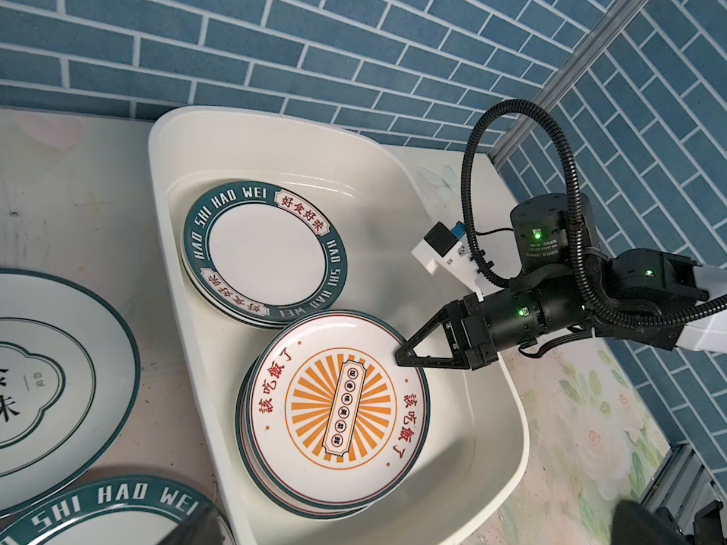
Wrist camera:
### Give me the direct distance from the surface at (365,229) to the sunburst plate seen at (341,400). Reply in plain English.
The straight-line distance between the surface at (365,229) and the sunburst plate seen at (341,400) is 25.8 centimetres.

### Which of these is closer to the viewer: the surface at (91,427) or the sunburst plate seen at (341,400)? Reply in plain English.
Looking at the surface at (91,427) and the sunburst plate seen at (341,400), the camera sits closer to the surface at (91,427).

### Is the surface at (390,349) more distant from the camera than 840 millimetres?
No.

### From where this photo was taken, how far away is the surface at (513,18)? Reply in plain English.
From where the picture was taken, the surface at (513,18) is about 66.2 centimetres away.

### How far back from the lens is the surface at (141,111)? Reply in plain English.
From the lens, the surface at (141,111) is about 55.4 centimetres away.

